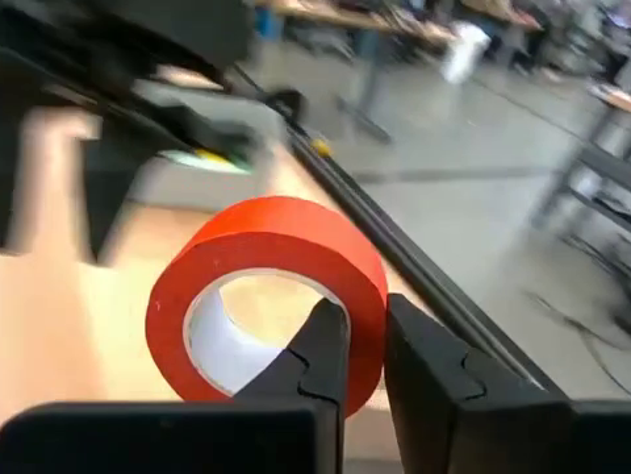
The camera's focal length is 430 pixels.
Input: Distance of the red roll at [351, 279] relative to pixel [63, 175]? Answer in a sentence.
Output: They're about 46.8 centimeters apart.
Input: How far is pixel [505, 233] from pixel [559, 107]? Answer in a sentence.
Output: It comes to 348.7 centimeters.
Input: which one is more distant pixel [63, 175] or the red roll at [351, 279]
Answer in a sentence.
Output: The more distant is pixel [63, 175].
